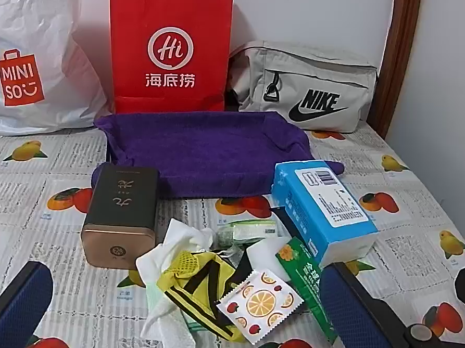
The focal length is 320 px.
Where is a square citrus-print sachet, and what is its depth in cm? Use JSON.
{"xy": [263, 301], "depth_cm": 27.7}
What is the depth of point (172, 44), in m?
0.563
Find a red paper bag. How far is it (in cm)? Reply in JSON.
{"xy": [170, 33], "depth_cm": 55.1}
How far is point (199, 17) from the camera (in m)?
0.538
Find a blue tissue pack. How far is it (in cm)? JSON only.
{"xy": [335, 228], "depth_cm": 34.9}
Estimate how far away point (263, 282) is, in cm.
29.3
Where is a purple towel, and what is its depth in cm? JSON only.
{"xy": [202, 153], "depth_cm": 55.9}
